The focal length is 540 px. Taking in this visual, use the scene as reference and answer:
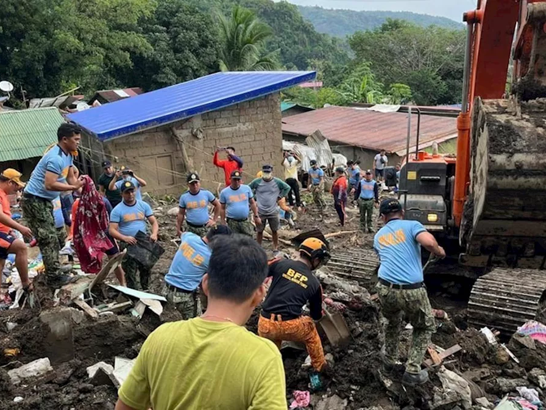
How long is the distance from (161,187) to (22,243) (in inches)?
339

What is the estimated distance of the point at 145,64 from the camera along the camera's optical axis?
1197 inches

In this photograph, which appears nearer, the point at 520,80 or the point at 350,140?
the point at 520,80

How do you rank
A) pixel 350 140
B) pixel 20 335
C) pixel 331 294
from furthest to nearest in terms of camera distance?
pixel 350 140
pixel 331 294
pixel 20 335

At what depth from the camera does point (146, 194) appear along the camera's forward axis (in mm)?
13464

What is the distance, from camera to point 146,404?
2080 millimetres

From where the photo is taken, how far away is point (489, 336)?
220 inches

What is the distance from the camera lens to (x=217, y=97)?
14.5 metres

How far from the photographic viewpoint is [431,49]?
40.0 metres

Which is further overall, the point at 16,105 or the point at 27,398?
the point at 16,105

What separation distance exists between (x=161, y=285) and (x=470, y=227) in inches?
180

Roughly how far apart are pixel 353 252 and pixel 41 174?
15.8 ft

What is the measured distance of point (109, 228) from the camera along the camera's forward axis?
643 centimetres

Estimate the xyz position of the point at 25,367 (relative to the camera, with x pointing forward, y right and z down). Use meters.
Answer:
(4.78, -2.21, 1.45)

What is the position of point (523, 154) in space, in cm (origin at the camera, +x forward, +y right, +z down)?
(426, 195, -39)

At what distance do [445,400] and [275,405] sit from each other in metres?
3.08

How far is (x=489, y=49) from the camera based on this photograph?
5569 millimetres

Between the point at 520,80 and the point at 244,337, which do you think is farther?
the point at 520,80

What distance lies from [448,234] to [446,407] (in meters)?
3.00

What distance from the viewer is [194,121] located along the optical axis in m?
14.2

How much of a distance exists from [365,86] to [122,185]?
3169cm

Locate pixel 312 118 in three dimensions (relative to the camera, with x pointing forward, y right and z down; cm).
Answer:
(2825, 204, -453)

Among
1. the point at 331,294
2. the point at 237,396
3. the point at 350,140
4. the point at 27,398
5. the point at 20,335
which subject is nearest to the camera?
the point at 237,396
